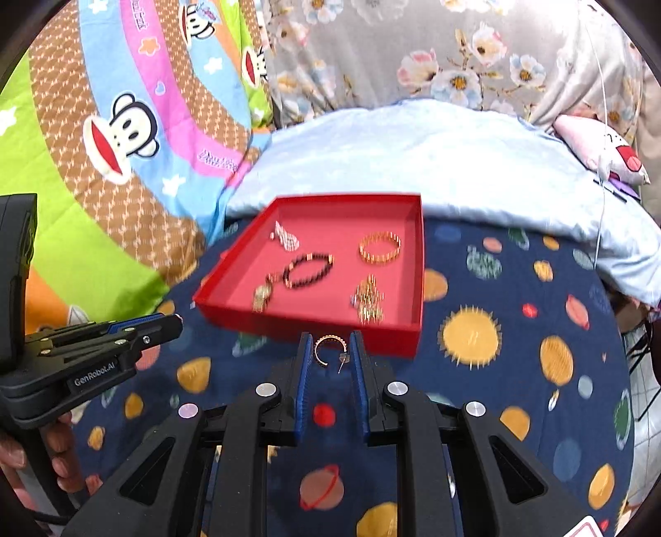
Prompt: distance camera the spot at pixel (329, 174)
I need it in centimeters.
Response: about 48.4cm

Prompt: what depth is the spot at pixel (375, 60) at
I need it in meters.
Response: about 0.749m

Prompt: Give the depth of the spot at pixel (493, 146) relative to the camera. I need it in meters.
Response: about 0.567m

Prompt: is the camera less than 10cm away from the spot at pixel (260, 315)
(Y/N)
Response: N

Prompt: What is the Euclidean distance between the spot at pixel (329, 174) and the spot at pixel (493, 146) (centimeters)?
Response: about 51.8cm

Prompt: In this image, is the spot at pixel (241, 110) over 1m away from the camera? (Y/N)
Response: N

